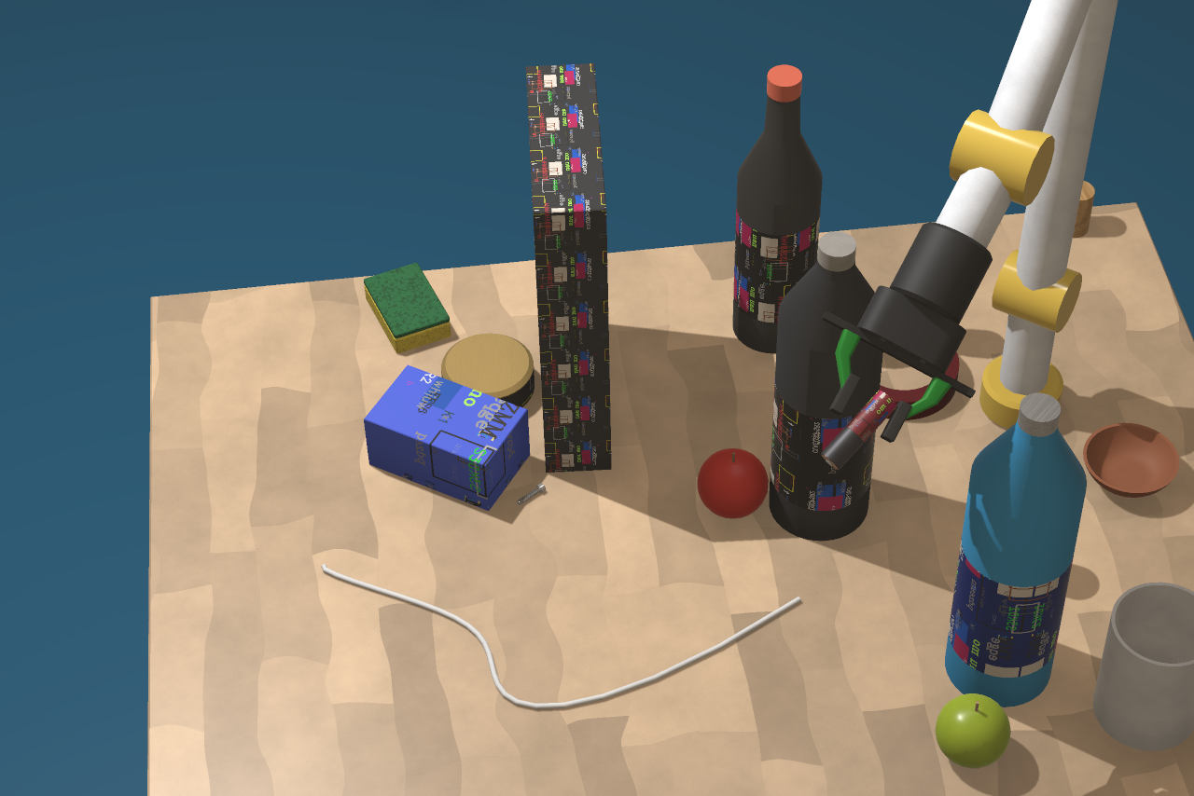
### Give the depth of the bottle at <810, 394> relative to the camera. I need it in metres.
2.00

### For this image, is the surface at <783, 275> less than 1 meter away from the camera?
no

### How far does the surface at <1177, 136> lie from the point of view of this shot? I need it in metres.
3.42

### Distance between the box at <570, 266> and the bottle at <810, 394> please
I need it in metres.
0.22

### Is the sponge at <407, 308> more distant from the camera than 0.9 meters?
yes

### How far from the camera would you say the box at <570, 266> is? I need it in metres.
2.00

